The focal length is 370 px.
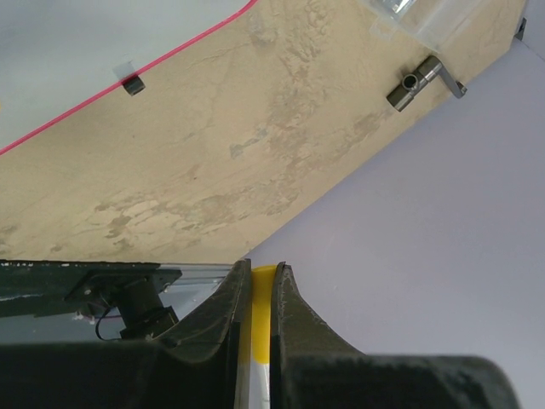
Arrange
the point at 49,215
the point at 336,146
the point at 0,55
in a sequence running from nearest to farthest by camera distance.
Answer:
1. the point at 0,55
2. the point at 49,215
3. the point at 336,146

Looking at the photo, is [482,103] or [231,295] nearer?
[231,295]

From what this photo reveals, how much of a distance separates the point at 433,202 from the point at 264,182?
0.35 meters

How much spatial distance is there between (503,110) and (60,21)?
0.76m

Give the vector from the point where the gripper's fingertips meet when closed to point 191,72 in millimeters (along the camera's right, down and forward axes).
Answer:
(-68, -142, 175)

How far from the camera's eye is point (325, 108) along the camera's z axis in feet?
1.63

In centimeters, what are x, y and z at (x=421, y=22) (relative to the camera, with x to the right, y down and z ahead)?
(16.7, -20.4, 40.5)

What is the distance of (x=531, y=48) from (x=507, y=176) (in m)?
0.25

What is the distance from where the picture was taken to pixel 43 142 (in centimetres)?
30.3

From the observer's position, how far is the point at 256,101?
405mm

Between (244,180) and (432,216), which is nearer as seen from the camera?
(244,180)

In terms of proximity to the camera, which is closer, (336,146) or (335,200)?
(336,146)

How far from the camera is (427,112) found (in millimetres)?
731

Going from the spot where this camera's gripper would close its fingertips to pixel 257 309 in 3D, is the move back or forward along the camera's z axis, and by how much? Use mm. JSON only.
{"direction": "back", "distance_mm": 28}

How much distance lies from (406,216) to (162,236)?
0.47 metres

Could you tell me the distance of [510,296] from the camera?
24.84 inches

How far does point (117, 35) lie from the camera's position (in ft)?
0.61

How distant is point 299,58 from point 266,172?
0.678 feet

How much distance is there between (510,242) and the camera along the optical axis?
643 millimetres

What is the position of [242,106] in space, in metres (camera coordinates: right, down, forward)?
(-0.033, -0.106, 0.399)

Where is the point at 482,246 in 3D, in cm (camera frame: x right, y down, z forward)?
(38.9, 7.8, 66.0)

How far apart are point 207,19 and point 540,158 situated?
667 mm

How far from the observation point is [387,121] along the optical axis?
2.102 feet

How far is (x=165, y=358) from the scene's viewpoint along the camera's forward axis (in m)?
0.04

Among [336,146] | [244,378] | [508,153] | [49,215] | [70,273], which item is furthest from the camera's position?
[508,153]

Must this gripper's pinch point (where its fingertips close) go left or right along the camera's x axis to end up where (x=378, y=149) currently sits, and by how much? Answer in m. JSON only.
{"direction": "right", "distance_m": 0.217}

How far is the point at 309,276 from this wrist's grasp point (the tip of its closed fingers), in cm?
65.3
